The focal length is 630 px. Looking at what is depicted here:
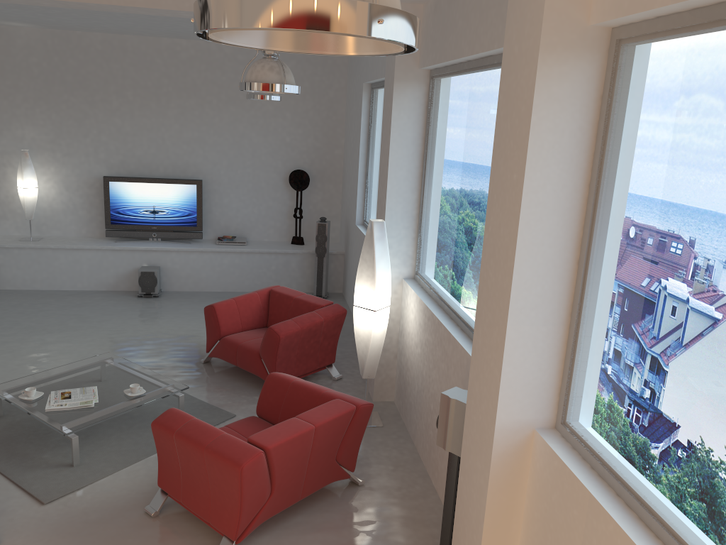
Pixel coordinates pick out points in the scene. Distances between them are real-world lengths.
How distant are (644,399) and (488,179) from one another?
6.43ft

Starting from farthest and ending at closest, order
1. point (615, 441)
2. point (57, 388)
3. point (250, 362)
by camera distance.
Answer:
1. point (250, 362)
2. point (57, 388)
3. point (615, 441)

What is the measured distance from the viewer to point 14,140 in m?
8.78

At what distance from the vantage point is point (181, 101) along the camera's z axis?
901 cm

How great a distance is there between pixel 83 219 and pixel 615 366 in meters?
8.45

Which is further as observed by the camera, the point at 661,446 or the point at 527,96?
the point at 527,96

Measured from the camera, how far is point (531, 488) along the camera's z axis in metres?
3.01

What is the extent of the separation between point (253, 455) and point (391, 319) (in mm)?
2469

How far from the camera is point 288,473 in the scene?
12.6 feet

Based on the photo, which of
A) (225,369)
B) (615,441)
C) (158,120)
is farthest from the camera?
(158,120)

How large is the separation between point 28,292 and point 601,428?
8.17m

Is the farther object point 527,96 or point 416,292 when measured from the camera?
point 416,292

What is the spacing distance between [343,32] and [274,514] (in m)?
3.55

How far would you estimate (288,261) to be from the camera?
923 cm

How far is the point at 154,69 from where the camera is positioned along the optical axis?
8852 millimetres

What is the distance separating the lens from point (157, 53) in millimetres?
8804

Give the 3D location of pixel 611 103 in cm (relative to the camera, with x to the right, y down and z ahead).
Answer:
(102, -69, 259)

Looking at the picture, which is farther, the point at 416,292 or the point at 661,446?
the point at 416,292

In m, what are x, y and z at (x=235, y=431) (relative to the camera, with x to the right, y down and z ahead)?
(-0.90, 1.12, 4.43)

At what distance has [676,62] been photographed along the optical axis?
87.3 inches

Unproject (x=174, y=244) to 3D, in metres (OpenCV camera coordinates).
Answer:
(-2.73, -0.40, 9.07)

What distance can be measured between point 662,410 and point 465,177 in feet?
8.11

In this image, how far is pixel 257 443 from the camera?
11.9 feet
